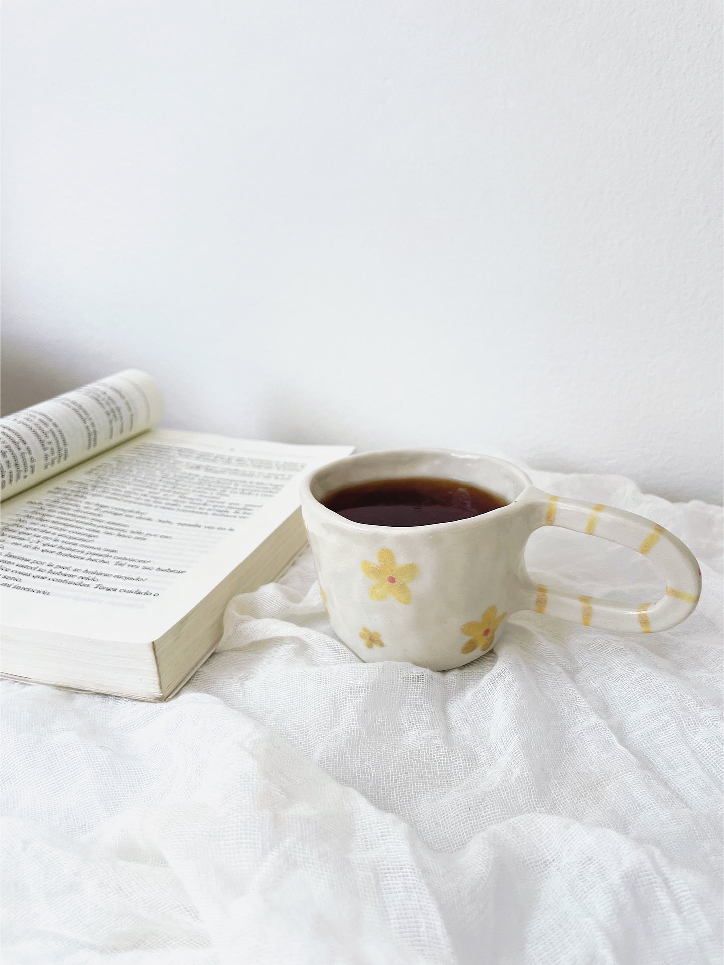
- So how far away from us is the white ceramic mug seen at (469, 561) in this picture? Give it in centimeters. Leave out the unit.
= 38.0
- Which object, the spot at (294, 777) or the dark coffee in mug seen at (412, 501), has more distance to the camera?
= dark coffee in mug seen at (412, 501)
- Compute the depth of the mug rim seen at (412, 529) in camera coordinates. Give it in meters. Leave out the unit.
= 0.374
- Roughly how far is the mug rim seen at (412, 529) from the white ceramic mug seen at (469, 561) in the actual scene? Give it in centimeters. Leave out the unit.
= 2.6
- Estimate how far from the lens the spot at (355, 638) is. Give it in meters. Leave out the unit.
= 0.411
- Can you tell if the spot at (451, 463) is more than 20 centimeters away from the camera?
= Yes
